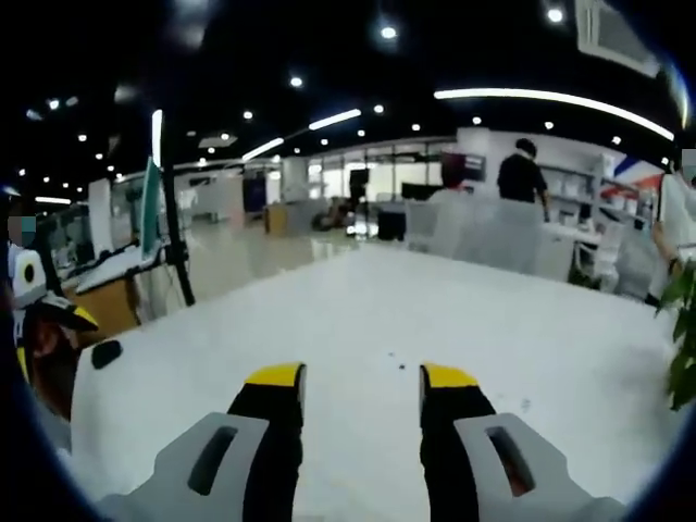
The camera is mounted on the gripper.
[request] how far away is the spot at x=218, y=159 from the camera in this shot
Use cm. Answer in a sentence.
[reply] Its depth is about 472 centimeters.
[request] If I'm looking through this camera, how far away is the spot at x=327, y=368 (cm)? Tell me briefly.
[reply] Around 33 centimeters.
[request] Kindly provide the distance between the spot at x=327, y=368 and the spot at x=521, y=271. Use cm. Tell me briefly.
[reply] Just about 76 centimeters.
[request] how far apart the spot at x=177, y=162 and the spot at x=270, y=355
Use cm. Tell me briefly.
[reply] approx 670 centimeters
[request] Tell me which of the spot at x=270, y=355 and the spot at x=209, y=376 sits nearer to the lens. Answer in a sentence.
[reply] The spot at x=209, y=376 is in front.
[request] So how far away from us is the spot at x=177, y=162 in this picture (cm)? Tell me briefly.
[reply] About 423 centimeters.
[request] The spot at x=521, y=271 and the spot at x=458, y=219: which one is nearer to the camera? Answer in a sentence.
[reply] Pretty sure it's the spot at x=521, y=271.
